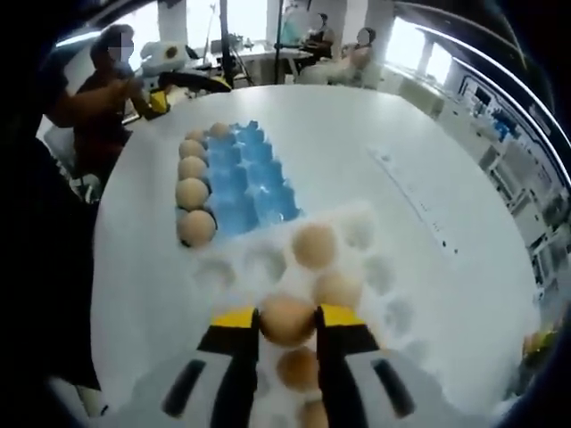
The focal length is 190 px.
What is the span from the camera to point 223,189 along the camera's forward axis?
0.739 ft

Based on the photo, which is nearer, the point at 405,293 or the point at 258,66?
the point at 405,293

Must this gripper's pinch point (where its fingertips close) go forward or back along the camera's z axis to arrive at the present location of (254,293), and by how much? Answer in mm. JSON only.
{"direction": "forward", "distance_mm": 27}

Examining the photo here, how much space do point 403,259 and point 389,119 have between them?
0.470 metres

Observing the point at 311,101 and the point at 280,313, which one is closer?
the point at 280,313

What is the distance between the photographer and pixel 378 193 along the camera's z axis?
0.274 m

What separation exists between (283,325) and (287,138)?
1.065ft

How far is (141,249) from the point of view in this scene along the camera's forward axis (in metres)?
0.194

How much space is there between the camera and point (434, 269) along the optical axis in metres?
0.204

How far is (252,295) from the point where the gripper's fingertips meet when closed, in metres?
0.052

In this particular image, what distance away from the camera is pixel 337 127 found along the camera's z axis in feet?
1.254

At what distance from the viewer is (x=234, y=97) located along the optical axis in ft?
1.556

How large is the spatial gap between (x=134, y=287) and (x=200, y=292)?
11.2 cm

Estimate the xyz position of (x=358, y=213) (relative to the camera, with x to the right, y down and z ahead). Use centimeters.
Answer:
(8.3, -0.7, 21.1)

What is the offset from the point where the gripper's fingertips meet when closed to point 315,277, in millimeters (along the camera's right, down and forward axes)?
(14, -1, 38)

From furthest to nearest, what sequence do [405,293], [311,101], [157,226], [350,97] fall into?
1. [350,97]
2. [311,101]
3. [157,226]
4. [405,293]

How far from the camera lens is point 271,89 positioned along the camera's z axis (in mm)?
523

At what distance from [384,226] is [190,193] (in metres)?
0.255

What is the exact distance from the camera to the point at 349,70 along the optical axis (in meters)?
1.487

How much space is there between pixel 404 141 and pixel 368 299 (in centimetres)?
43.6

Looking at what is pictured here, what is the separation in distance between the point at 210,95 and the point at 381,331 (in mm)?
736

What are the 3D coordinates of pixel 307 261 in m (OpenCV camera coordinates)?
(0.018, 0.040, 0.170)

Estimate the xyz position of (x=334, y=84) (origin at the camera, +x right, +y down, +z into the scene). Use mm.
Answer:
(522, -1534, 1678)

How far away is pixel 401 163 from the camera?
0.332 meters

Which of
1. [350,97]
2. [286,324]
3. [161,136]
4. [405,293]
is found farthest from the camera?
[350,97]

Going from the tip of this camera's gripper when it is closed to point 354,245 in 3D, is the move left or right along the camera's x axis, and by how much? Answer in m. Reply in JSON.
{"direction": "right", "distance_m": 0.059}

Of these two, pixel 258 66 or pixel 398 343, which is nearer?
pixel 398 343
